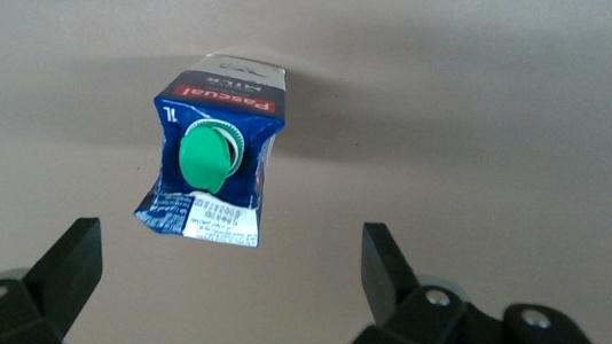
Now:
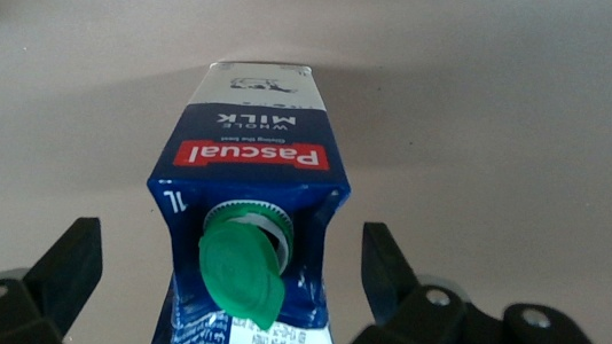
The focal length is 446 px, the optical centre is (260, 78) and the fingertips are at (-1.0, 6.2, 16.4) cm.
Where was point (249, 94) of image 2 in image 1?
[231, 72]
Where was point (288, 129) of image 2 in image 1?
[253, 91]
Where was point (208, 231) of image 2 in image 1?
[188, 135]
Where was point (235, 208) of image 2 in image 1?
[208, 123]
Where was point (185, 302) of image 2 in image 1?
[165, 179]
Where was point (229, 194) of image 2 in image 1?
[206, 115]
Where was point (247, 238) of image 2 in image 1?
[212, 137]
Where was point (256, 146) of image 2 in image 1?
[229, 94]
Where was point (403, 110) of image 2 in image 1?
[354, 116]
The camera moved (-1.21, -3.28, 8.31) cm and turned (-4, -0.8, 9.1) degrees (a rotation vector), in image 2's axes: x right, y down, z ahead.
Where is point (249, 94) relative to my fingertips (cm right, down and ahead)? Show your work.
In image 1: (231, 72)
Lens distortion: small
With the camera's turn undone = (231, 72) rotated by (4, 0.8, -9.1) degrees = (234, 45)
Disparity in y = 45 - 94 = -49 px
Pixels from centre = 45 - 78 = -33 px
Depth = (focal length * move down - pixels from centre * move ahead) / disparity = (446 * (-3.28) - (-33) * 8.31) / (-49) = (-1462.88 - (-274.23)) / (-49) = -1188.65 / (-49) = 24.3 cm
Right of the camera = (x - centre x) * depth / focal length = (249 - 260) * 24.3 / 446 = -0.6 cm
Down from the camera = (y - centre y) * depth / focal length = (94 - 78) * 24.3 / 446 = 0.9 cm
Offset = (right, down, depth) - fingertips = (-0.6, 0.9, 24.3) - (-1.0, 6.2, 16.4) = (0.4, -5.3, 7.9) cm
Between the fingers? no
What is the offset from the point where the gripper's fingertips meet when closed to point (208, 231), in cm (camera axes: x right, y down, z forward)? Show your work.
In image 1: (188, 135)
Lens distortion: small
With the camera's turn undone = (188, 135) rotated by (4, 0.8, -9.1) degrees = (202, 114)
Disparity in y = 114 - 231 = -117 px
Pixels from centre = 114 - 78 = 36 px
Depth = (focal length * move down - pixels from centre * move ahead) / disparity = (446 * (-3.28) - 36 * 8.31) / (-117) = (-1462.88 - 299.16) / (-117) = -1762.04 / (-117) = 15.1 cm
Right of the camera = (x - centre x) * depth / focal length = (208 - 260) * 15.1 / 446 = -1.8 cm
Down from the camera = (y - centre y) * depth / focal length = (231 - 78) * 15.1 / 446 = 5.2 cm
Offset = (right, down, depth) - fingertips = (-1.8, 5.2, 15.1) - (-1.0, 6.2, 16.4) = (-0.8, -1.0, -1.3) cm
Between the fingers? maybe
